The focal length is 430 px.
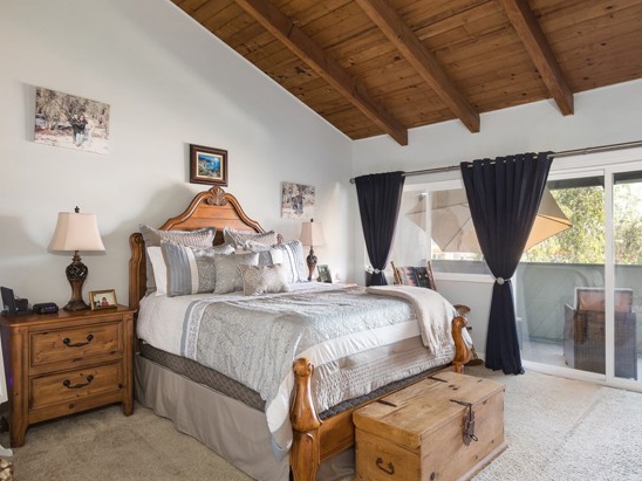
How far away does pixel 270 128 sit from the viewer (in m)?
4.51

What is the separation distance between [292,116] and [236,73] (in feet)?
2.55

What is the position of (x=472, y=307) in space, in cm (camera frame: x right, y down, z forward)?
(156, 69, 434)

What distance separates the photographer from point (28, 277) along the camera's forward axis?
300 cm

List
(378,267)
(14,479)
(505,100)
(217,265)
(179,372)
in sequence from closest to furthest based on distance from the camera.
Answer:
1. (14,479)
2. (179,372)
3. (217,265)
4. (505,100)
5. (378,267)

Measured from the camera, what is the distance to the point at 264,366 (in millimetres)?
2066

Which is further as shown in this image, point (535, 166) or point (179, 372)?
point (535, 166)

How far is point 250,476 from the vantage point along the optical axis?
2.16 meters

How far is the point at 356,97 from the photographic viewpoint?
169 inches

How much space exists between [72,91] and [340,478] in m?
3.16

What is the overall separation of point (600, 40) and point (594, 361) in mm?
2582

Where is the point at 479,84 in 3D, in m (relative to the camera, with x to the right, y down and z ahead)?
(1.45, -1.42, 3.90)

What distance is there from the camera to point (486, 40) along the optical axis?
133 inches

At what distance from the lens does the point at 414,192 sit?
4889mm

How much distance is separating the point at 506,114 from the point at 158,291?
3501 mm

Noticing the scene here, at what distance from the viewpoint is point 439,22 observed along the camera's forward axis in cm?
332

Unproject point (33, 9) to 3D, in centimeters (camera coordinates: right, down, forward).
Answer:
(-200, -160, 304)

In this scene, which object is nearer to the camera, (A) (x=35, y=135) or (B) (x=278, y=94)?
(A) (x=35, y=135)

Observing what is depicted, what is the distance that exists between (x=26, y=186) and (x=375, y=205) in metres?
3.34

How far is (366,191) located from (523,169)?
182cm

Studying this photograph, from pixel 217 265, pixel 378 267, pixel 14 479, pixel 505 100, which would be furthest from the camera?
pixel 378 267

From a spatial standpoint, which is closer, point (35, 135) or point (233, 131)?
point (35, 135)

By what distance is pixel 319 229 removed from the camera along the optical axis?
4.62 meters
